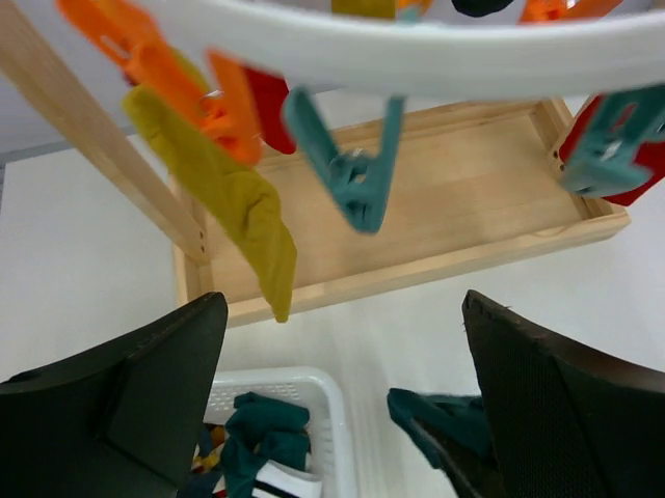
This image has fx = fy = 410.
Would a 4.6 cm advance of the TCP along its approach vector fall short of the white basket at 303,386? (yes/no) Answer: yes
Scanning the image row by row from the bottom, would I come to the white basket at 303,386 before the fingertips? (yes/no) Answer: yes
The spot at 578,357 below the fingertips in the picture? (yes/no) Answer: yes
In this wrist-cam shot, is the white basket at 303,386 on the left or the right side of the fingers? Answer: left
